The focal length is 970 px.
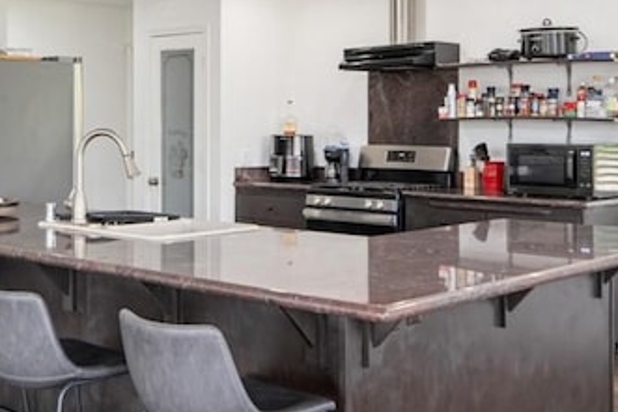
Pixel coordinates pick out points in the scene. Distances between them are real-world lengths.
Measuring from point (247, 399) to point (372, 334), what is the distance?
45 cm

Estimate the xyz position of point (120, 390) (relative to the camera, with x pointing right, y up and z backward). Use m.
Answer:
(-0.66, -0.64, -3.34)

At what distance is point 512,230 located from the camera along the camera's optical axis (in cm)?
391

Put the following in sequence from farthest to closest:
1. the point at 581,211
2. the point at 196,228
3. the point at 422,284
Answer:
the point at 581,211 > the point at 196,228 > the point at 422,284

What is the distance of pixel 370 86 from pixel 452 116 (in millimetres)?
770

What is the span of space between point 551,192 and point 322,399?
3.43 m

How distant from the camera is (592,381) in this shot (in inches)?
150

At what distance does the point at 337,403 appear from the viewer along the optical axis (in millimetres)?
2712

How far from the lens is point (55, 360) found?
9.37 ft

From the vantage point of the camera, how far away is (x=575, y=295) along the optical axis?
368cm

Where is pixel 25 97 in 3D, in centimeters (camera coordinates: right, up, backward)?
(-168, 64, -568)

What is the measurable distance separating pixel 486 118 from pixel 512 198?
682 mm

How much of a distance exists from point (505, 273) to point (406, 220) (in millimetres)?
3430

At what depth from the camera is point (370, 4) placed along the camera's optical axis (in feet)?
22.6

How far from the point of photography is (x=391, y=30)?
6.62 meters

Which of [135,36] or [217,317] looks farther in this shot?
[135,36]

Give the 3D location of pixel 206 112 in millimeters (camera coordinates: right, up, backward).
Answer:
(-738, 670, -6948)

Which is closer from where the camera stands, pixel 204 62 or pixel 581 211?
pixel 581 211

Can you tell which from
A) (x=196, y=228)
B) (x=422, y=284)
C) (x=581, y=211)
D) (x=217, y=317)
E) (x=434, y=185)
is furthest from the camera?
(x=434, y=185)

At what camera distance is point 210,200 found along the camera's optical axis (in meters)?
7.01

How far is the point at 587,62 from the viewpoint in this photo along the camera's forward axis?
5.86m

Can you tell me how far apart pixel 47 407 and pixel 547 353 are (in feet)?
6.20

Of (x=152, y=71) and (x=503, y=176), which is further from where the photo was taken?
(x=152, y=71)
